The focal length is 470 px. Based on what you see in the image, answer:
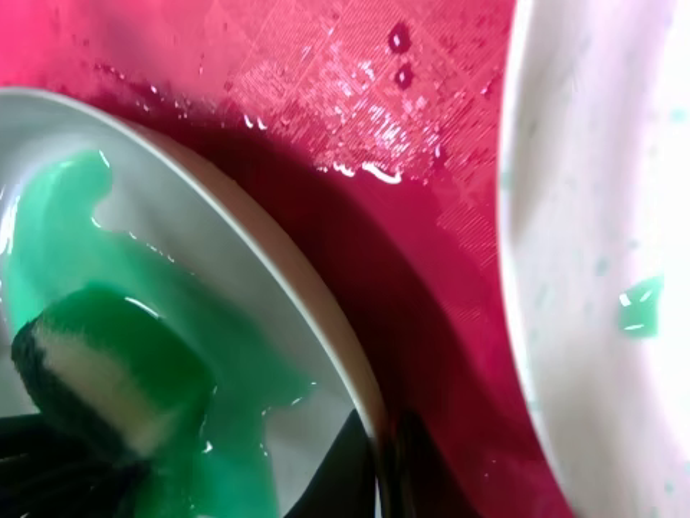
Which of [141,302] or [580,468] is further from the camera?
[141,302]

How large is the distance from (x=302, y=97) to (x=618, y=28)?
0.056 m

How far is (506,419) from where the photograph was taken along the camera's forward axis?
0.089 meters

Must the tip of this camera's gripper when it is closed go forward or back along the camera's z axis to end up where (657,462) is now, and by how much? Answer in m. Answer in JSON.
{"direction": "back", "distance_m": 0.024}

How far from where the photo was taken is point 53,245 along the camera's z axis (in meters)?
0.155

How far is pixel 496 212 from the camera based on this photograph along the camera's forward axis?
3.04 inches

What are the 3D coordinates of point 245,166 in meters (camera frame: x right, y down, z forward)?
(-0.022, -0.021, 0.106)

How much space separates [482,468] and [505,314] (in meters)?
0.037

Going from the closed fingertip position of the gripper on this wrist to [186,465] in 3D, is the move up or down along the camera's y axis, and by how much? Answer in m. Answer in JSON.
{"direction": "down", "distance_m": 0.023}

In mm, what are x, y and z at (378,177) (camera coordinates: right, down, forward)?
(7, -15, 89)

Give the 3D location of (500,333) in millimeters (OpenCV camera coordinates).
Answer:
(29, 14, 83)

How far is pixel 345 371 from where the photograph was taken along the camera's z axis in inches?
3.62

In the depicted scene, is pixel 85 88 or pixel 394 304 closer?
pixel 394 304

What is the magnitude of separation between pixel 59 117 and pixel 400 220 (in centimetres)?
9.8

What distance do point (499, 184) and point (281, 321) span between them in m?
0.061

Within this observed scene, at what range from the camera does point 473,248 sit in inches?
3.23

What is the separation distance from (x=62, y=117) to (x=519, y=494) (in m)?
0.142

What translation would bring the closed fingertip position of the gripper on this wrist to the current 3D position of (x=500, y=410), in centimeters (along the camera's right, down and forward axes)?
(2.3, -0.5, -0.6)

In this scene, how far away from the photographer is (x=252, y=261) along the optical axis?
0.110 metres

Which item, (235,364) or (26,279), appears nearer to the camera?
(235,364)

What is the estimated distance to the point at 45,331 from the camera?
12.9 centimetres

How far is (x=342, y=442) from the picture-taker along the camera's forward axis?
0.075 meters

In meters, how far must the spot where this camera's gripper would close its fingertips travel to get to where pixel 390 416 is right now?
0.007

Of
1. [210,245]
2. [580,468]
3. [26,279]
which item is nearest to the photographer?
[580,468]

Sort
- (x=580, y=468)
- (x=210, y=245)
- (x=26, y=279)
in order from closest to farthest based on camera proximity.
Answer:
1. (x=580, y=468)
2. (x=210, y=245)
3. (x=26, y=279)

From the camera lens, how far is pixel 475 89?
7.5 centimetres

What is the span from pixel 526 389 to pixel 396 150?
0.049 meters
